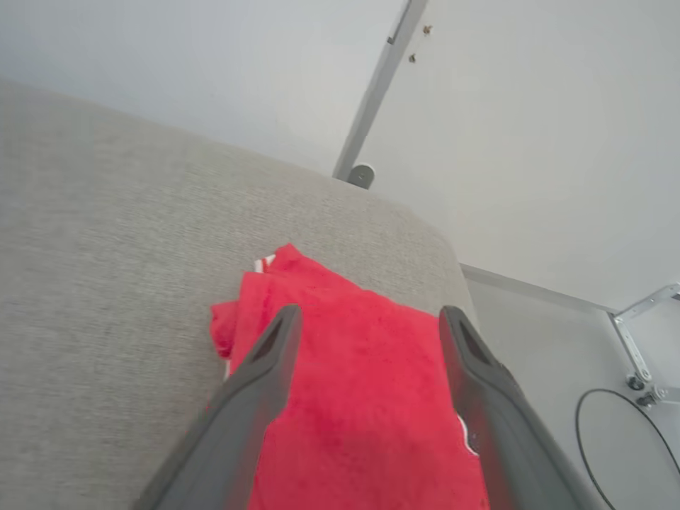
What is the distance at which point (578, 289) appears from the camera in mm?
901

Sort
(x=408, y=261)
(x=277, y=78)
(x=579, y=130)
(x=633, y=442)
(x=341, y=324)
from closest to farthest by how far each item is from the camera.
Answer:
(x=341, y=324)
(x=408, y=261)
(x=277, y=78)
(x=579, y=130)
(x=633, y=442)

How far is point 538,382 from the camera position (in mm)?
719

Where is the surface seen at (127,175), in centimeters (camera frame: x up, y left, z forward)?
(6.1, 16.3, 27.8)

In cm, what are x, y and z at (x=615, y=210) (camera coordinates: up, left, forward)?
(9.6, -58.4, 69.5)

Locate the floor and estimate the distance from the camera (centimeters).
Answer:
(536,339), 79.9 centimeters

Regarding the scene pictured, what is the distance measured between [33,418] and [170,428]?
0.196 ft

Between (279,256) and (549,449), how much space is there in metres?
0.224

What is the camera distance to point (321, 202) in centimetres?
36.3

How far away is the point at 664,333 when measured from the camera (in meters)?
0.957

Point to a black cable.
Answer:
[577,426]

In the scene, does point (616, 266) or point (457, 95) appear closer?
point (457, 95)

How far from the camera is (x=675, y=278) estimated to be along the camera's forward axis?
86.5 centimetres

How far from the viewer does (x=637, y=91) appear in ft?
1.677

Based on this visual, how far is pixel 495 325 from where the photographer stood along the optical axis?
78.7cm

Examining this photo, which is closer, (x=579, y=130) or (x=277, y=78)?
(x=277, y=78)

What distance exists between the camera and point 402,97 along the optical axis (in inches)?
21.19

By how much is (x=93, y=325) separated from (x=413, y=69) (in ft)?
1.645

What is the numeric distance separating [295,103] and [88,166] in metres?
0.275
